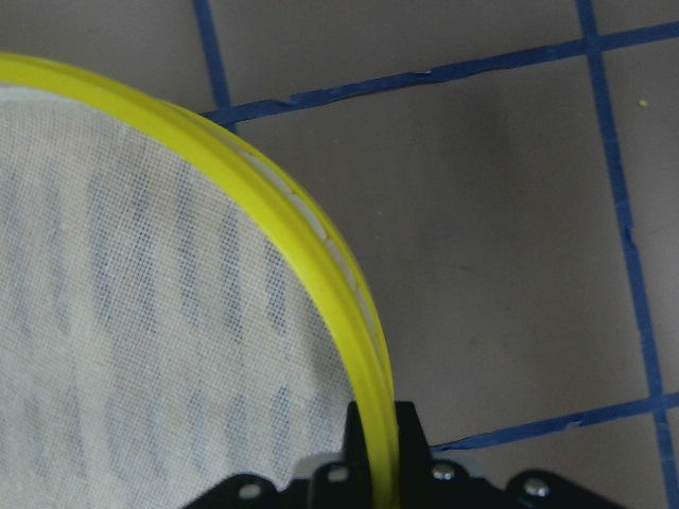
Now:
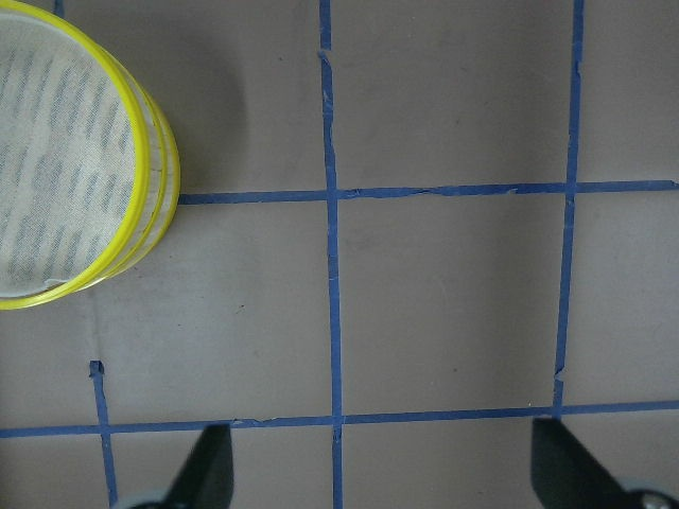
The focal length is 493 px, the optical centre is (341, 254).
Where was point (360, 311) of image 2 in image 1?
out of view
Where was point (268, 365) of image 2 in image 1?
out of view
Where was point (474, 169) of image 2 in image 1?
[509, 408]
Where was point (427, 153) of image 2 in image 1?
[433, 397]
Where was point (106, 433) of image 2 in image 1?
out of view
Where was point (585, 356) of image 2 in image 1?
out of view
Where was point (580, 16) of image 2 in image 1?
[618, 165]
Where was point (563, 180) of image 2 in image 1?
[644, 398]
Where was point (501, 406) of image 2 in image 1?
out of view
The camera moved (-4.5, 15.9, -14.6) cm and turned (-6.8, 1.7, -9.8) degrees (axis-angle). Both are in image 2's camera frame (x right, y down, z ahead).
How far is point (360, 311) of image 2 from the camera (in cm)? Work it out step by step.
In image 1: out of view, so can't triangulate
Depth by eye ≈ 50.3 cm
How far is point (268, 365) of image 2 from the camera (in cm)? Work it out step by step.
In image 1: out of view, so can't triangulate
Depth by eye ≈ 51.1 cm
